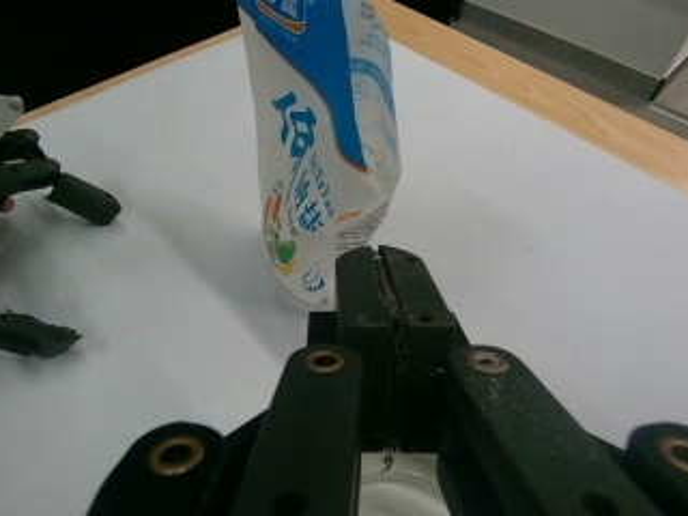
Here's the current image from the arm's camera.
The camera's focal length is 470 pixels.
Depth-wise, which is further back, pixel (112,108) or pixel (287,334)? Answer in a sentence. It's pixel (112,108).
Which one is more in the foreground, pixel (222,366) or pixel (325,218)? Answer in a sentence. It's pixel (325,218).
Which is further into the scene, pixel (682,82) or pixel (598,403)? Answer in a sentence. Pixel (682,82) is further.
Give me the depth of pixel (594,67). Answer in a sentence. The depth is 154.2 centimeters.
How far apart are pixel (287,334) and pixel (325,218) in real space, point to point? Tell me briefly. Around 10.2 centimeters.
